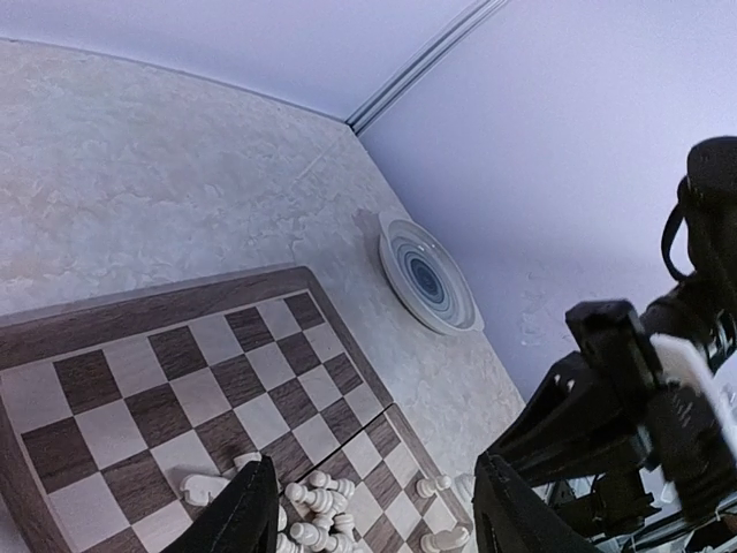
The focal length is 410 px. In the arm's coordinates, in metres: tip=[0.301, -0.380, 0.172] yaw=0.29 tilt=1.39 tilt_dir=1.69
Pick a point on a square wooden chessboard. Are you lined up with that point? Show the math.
Square wooden chessboard: at (131, 396)
Going straight down, the gripper lands at: (184, 536)
Offset right in the picture ≈ -0.048 m
Offset up in the picture ≈ 0.061 m
Picture right, in the arm's axes = (cos(yaw), sin(yaw)) = (cos(0.29), sin(0.29)) = (0.958, 0.286)
Picture up, in the arm's axes = (-sin(yaw), cos(yaw)) = (-0.286, 0.958)
Move = offset right * picture right + offset up * picture up = -0.048 * (0.958, 0.286) + 0.061 * (-0.286, 0.958) = (-0.063, 0.045) m
Target = tip + move = (0.301, -0.380) + (-0.063, 0.045) = (0.238, -0.335) m
Length of the move = sqrt((-0.063)^2 + 0.045^2) = 0.077 m
Lined up (within 0.02 m)? 0.077 >= 0.02, so no
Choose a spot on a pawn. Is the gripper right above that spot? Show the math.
Pawn: at (428, 486)
Going straight down, the gripper lands at: (184, 536)
Offset right in the picture ≈ 0.180 m
Offset up in the picture ≈ 0.077 m
Picture right, in the arm's axes = (cos(yaw), sin(yaw)) = (cos(0.29), sin(0.29)) = (0.958, 0.286)
Picture up, in the arm's axes = (-sin(yaw), cos(yaw)) = (-0.286, 0.958)
Move = offset right * picture right + offset up * picture up = 0.180 * (0.958, 0.286) + 0.077 * (-0.286, 0.958) = (0.150, 0.125) m
Target = tip + move = (0.301, -0.380) + (0.150, 0.125) = (0.451, -0.255) m
Length of the move = sqrt(0.150^2 + 0.125^2) = 0.195 m
Lined up (within 0.02 m)? 0.195 >= 0.02, so no
